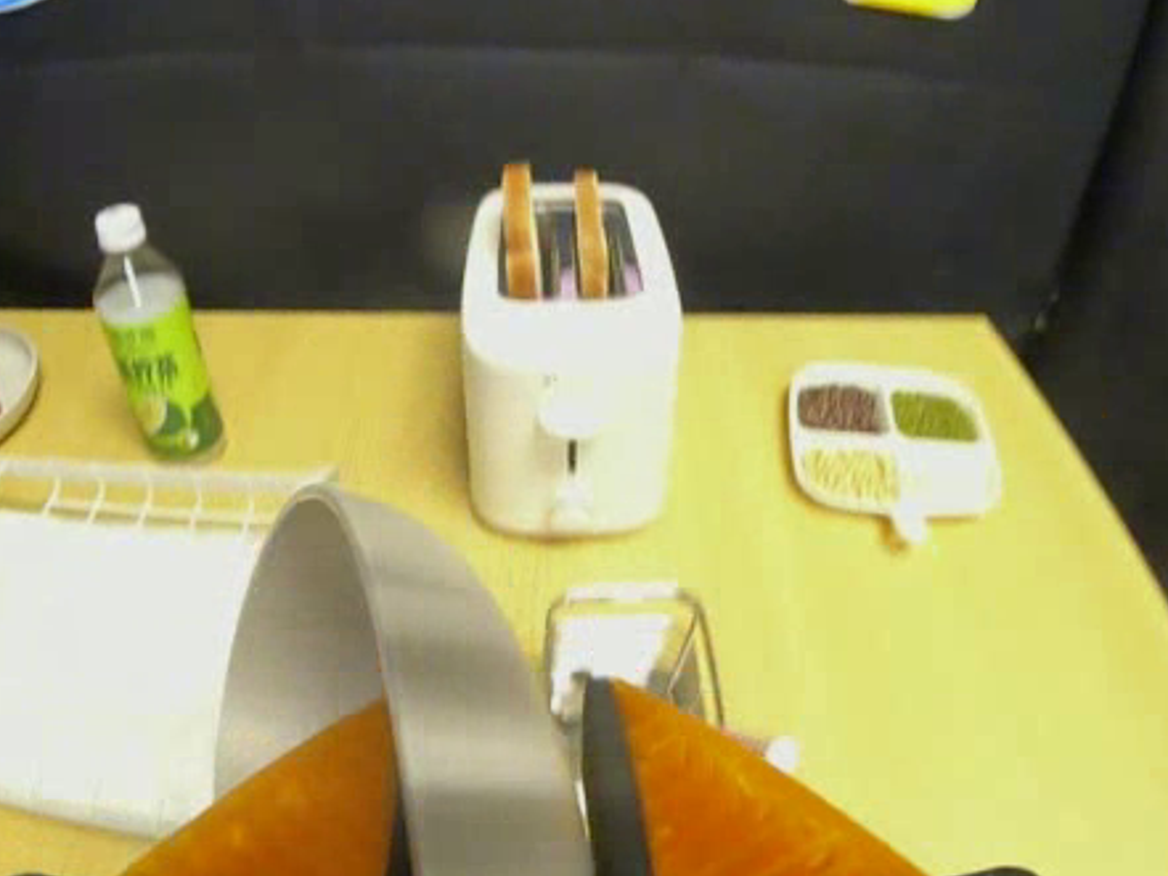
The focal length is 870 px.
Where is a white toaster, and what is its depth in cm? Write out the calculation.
Location: (568, 379)
Opposite edges: (462, 355), (679, 355)
Size in pixels = 679 - 462 = 217 px
Physical size ≈ 11.5 cm
Distance = focal length × physical size / size in pixels = 870 × 11.5 / 217 = 46.1 cm
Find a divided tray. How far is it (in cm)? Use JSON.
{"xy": [896, 438], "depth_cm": 57.3}
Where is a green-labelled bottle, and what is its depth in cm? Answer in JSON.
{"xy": [154, 340], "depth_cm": 51.1}
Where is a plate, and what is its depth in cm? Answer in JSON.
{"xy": [430, 734], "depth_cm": 10.2}
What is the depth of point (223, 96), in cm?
69.2
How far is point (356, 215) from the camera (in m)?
0.773
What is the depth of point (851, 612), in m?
0.456
